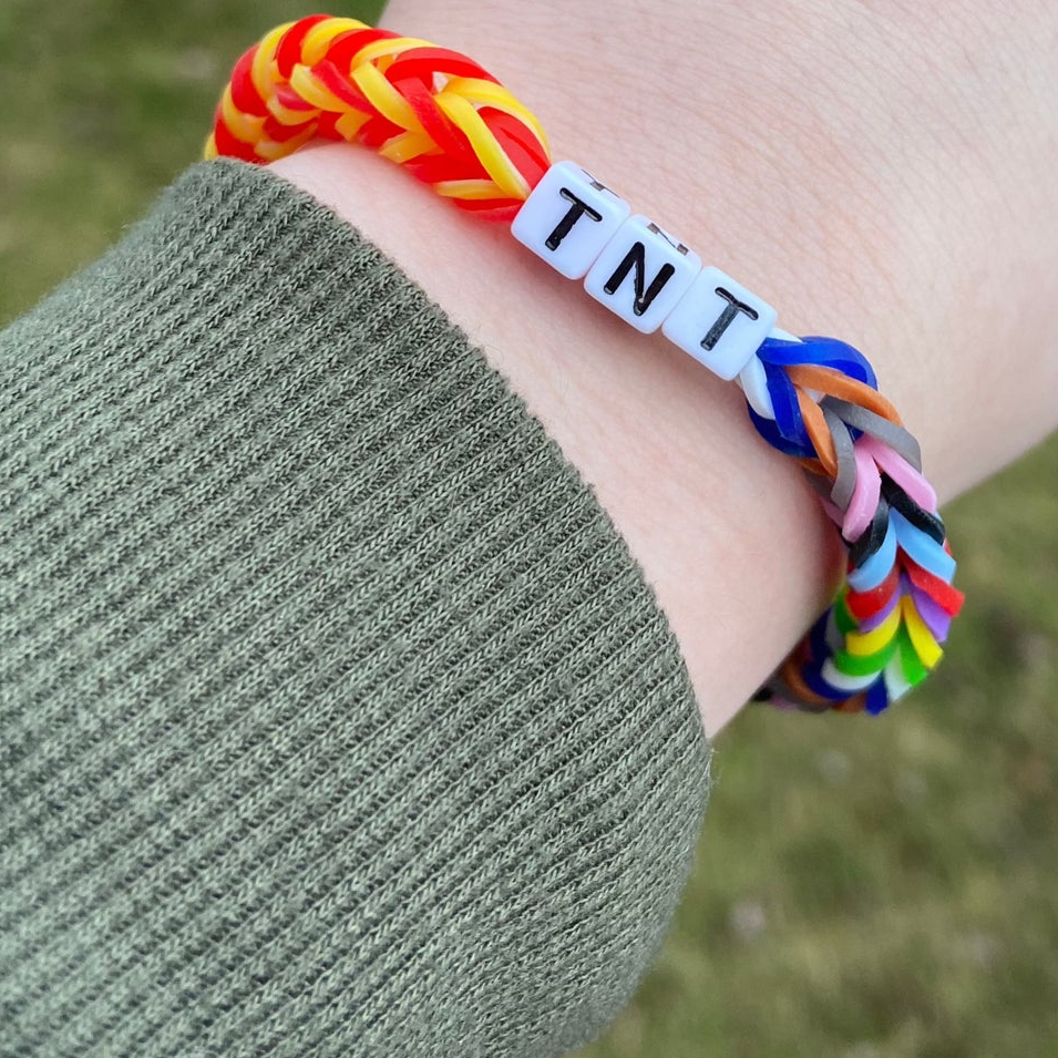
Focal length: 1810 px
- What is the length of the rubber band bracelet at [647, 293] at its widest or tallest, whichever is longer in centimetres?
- 6 centimeters
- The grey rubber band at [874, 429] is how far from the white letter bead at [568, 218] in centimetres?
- 3 centimeters
